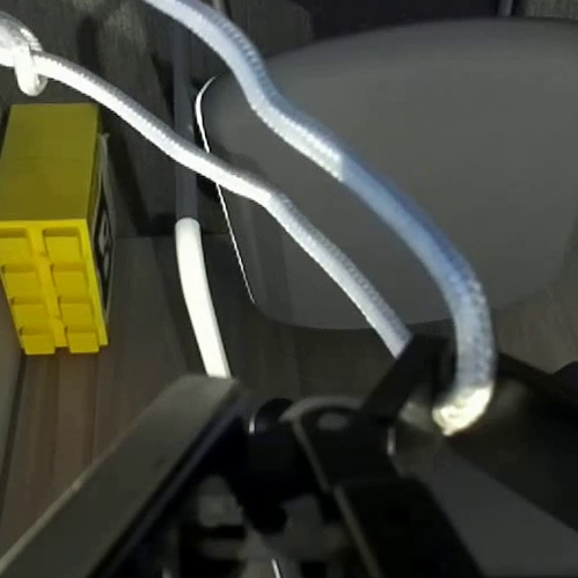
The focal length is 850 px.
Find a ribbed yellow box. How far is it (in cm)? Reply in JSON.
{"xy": [49, 226], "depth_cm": 125.8}
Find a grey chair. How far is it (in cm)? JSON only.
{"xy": [489, 134], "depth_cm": 98.9}
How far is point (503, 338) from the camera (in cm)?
149.1
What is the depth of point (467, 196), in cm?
105.8
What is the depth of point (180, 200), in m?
0.89
